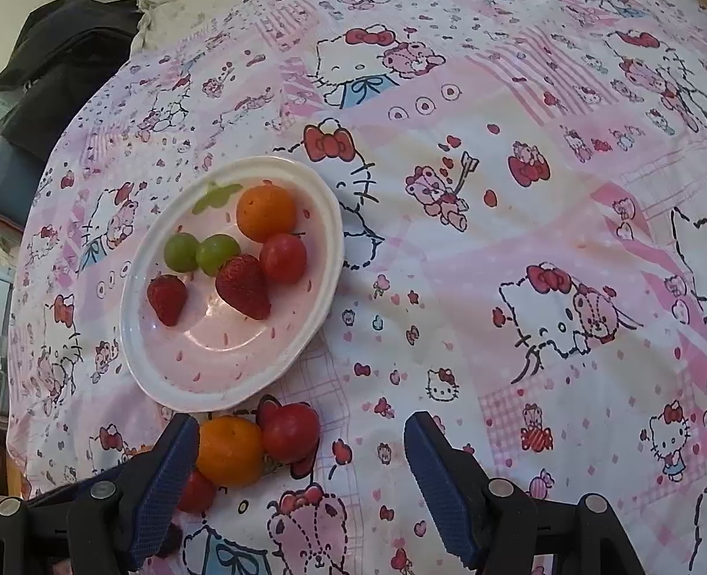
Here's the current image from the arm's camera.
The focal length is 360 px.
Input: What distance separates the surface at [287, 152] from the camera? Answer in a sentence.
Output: The surface at [287, 152] has a depth from the camera of 263 millimeters.
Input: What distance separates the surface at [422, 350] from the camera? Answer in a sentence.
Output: The surface at [422, 350] has a depth from the camera of 176 millimeters.
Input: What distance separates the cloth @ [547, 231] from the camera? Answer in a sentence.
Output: The cloth @ [547, 231] has a depth from the camera of 175 millimeters.
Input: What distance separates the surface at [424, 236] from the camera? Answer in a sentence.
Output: The surface at [424, 236] has a depth from the camera of 205 millimeters.
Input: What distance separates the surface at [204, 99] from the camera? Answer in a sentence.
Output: The surface at [204, 99] has a depth from the camera of 373 millimeters.
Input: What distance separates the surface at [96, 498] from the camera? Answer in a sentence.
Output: The surface at [96, 498] has a depth from the camera of 55 millimeters.
